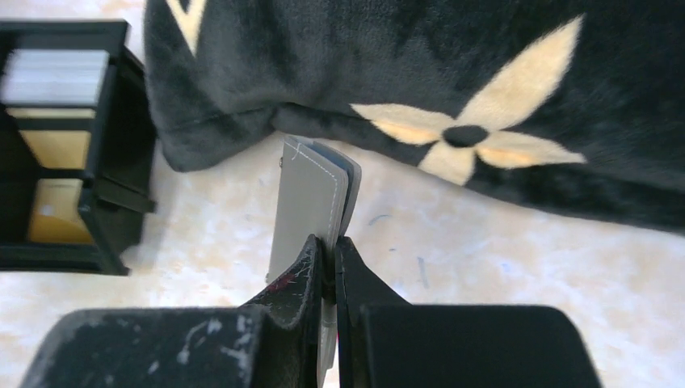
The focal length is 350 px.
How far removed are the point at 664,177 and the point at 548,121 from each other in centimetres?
8.3

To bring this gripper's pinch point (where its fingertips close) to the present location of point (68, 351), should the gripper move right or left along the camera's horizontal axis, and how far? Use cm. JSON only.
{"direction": "left", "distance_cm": 2.1}

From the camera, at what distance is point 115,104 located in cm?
24.0

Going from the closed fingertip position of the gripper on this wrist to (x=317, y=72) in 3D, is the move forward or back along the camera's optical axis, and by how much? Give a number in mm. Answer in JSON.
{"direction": "forward", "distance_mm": 52}

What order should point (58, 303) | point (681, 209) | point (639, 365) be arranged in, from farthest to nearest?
point (58, 303), point (639, 365), point (681, 209)

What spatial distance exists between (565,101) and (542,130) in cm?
2.4

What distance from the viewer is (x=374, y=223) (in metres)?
0.287

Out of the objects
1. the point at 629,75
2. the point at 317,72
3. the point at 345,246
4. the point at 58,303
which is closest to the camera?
the point at 345,246

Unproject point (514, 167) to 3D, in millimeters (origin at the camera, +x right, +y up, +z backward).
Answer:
(115, 19, -231)

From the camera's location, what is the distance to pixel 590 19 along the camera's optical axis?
0.146 meters

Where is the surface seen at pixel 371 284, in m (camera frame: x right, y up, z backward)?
(0.008, -0.023, -0.091)

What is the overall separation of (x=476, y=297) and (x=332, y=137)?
0.546 ft

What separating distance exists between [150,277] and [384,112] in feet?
0.739

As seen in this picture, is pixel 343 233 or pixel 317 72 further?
pixel 317 72

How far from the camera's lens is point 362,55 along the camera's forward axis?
0.628ft

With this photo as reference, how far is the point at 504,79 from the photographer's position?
174mm

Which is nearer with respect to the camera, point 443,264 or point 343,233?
point 343,233

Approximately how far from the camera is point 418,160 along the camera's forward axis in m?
0.250

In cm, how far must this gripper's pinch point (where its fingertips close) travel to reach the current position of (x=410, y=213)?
15.2

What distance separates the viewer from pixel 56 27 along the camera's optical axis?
254 mm

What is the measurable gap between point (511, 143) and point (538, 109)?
3.7 centimetres

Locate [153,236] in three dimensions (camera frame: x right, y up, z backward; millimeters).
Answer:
(-157, -33, -289)

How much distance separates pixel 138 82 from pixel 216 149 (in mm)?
81

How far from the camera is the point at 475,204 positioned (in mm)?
289

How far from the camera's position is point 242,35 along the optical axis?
0.190 meters

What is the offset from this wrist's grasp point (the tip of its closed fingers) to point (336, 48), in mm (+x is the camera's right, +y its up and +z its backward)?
(1, 99, -36)

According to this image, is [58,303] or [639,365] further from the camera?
[58,303]
